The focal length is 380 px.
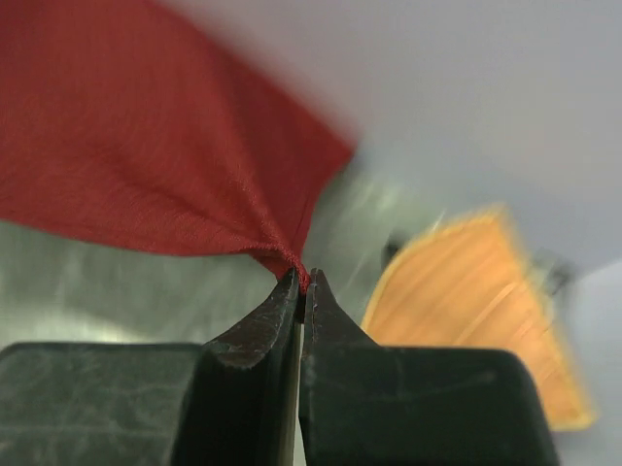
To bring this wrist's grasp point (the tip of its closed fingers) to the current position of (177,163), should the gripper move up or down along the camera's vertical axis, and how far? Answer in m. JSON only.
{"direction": "up", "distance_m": 0.076}

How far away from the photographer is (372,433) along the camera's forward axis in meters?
0.030

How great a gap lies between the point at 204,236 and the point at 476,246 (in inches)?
11.51

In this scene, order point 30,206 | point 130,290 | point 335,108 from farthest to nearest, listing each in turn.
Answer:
point 335,108 → point 130,290 → point 30,206

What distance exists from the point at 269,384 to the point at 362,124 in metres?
0.425

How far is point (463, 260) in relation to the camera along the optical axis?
1.384 feet

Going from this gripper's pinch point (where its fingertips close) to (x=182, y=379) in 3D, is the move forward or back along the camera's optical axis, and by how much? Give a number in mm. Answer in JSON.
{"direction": "back", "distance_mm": 117}

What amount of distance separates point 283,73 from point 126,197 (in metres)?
0.226

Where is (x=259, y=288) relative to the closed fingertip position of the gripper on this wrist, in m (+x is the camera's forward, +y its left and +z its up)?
(0.269, 0.059, -0.045)

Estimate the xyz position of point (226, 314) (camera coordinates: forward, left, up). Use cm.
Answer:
(40.0, 9.6, -8.7)

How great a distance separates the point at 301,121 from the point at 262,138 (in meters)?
0.077

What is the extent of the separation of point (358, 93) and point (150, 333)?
32.9 centimetres

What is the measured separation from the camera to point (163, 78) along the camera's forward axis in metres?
0.349

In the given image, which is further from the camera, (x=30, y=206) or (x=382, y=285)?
(x=382, y=285)

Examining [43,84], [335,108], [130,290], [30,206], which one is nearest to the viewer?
[30,206]

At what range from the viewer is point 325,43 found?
0.377 meters

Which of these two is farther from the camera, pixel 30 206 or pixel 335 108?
pixel 335 108

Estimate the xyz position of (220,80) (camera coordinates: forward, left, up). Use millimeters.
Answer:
(371, 96, 147)

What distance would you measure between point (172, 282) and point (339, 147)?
25.1 centimetres

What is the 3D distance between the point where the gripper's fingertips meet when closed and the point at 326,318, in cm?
5.6

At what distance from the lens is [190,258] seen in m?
0.418

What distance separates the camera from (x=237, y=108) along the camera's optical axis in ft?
1.198

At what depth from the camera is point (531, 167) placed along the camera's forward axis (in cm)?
40.1

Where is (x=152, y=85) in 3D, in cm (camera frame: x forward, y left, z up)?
(34.4, 15.1, 13.2)

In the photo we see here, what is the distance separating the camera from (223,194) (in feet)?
1.051

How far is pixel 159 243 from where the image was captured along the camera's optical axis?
31.1 cm
